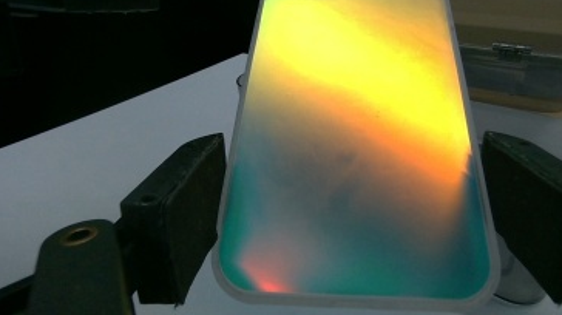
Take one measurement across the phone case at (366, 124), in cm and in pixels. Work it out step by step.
Real size ≈ 7.0 cm
Edges: (235, 124), (471, 124)
Size in pixels = 471 - 235 = 236 px
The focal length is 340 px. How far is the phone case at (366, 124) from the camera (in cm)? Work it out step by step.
Depth = focal length × real size / size in pixels = 340 × 7.0 / 236 = 10.1 cm
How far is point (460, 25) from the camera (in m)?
1.343
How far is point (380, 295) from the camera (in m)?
0.080
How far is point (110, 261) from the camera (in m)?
0.053
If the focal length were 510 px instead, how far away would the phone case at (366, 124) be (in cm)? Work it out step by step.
Depth = focal length × real size / size in pixels = 510 × 7.0 / 236 = 15.1 cm
